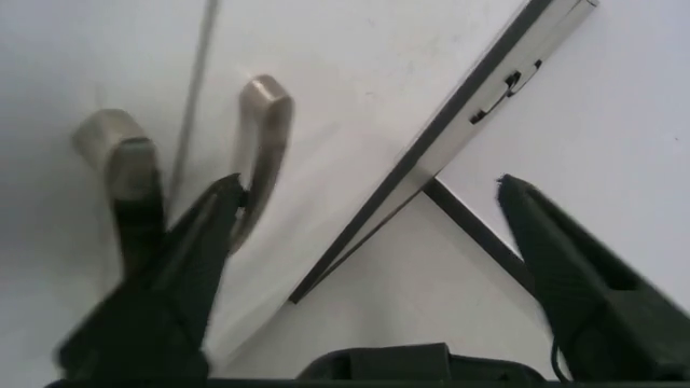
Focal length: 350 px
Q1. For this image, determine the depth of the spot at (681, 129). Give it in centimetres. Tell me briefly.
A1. The spot at (681, 129) lies at roughly 83.5 cm from the camera.

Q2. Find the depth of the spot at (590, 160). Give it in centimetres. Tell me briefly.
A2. The spot at (590, 160) lies at roughly 103.9 cm from the camera.

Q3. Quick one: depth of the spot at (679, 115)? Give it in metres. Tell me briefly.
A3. From where the picture was taken, the spot at (679, 115) is about 0.825 m away.

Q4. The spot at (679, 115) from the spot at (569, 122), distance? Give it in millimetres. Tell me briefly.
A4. Measured point to point, the spot at (679, 115) and the spot at (569, 122) are 232 mm apart.

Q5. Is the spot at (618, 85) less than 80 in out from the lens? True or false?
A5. True.

